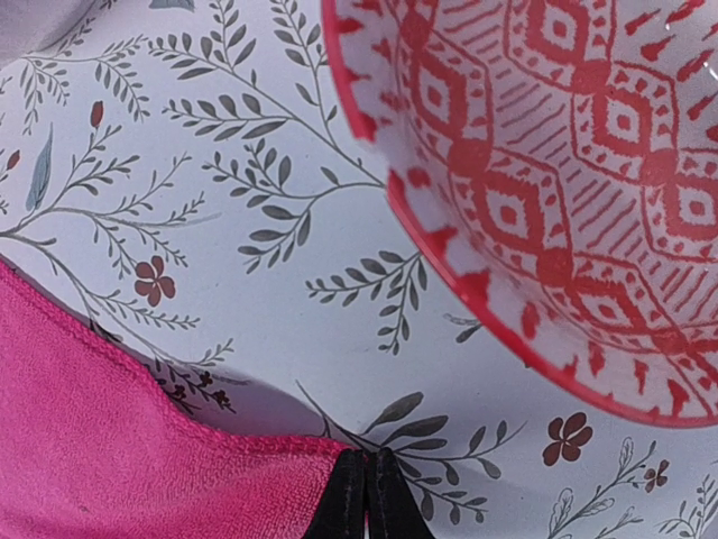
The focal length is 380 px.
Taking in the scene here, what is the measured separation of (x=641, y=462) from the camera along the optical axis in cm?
8.9

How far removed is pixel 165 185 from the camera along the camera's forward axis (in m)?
0.099

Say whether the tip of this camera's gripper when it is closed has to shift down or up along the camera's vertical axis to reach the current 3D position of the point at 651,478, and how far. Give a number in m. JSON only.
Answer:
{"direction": "down", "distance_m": 0.018}

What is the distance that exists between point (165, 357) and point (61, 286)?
0.049m

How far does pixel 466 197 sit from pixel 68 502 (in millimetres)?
174

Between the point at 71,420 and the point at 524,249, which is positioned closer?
the point at 524,249

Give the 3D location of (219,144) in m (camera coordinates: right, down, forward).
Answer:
(-0.040, -0.034, 0.098)

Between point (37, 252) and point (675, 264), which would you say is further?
point (37, 252)

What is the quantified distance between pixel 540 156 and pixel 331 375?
0.075 m

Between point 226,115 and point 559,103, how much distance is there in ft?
0.296

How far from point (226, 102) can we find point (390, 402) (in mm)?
94

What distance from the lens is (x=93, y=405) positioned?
0.099 meters

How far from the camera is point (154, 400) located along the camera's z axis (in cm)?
9.7

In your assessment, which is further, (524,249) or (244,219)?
(244,219)

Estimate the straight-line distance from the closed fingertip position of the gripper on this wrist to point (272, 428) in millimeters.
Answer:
27

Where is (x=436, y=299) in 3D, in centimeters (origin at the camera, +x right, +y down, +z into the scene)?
(1.9, 0.8, 9.4)

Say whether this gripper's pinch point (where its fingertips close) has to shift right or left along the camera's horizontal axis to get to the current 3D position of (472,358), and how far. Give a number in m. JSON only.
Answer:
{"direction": "right", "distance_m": 0.027}

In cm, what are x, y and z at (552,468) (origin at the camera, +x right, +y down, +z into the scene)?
(5.6, 5.9, 9.1)

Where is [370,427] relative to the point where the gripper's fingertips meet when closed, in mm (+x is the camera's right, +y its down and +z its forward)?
(1, -10, 2)

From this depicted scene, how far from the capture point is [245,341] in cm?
9.7

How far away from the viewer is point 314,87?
9.6 cm

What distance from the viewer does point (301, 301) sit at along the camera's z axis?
96 millimetres

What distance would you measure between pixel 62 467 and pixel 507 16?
205 mm

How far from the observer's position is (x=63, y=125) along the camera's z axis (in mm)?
103

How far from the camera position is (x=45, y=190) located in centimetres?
10.3
